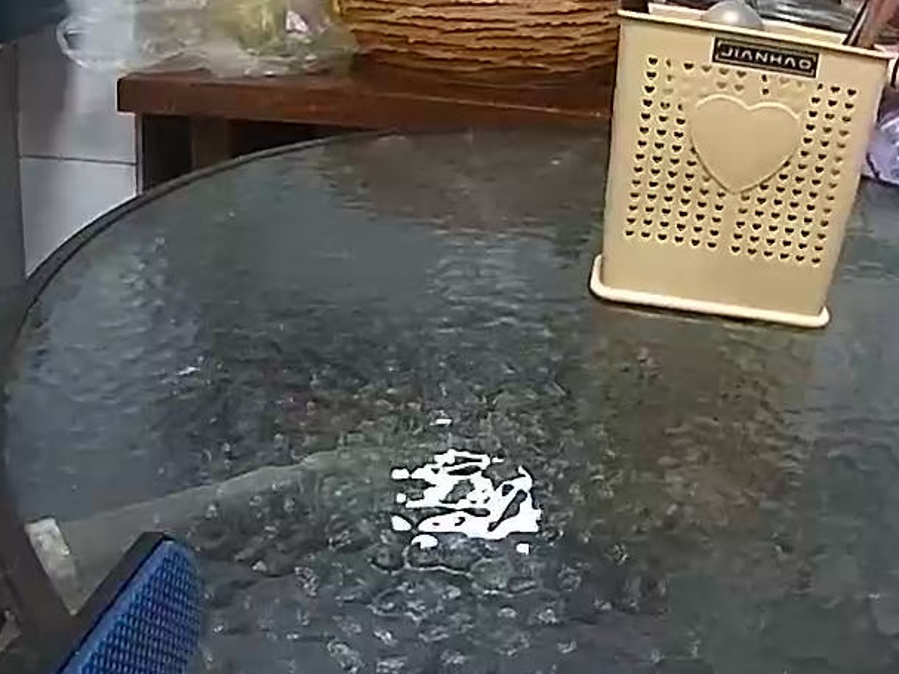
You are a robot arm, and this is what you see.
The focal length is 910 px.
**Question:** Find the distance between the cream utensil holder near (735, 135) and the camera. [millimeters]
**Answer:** 452 millimeters

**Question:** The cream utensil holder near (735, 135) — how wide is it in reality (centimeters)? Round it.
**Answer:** 13 centimeters

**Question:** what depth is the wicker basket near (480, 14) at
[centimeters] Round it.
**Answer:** 91 centimeters

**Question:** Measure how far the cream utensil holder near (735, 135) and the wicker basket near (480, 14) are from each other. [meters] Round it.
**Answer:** 0.53 meters

